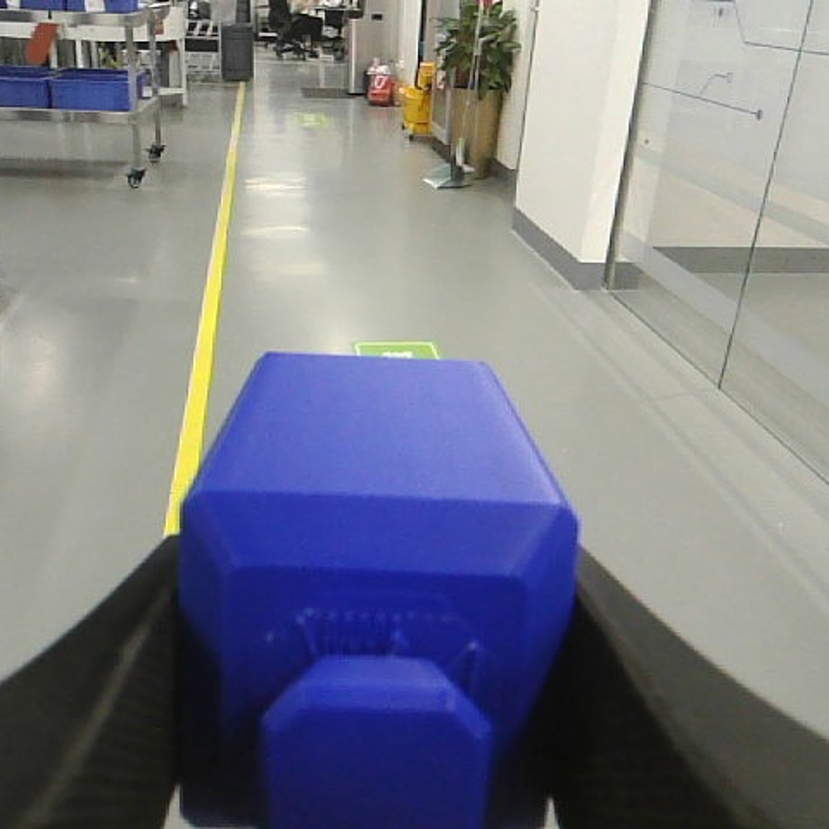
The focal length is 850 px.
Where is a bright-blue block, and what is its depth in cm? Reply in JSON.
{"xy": [413, 759], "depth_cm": 8.6}
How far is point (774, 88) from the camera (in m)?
2.363
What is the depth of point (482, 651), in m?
0.096
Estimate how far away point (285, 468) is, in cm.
10.7
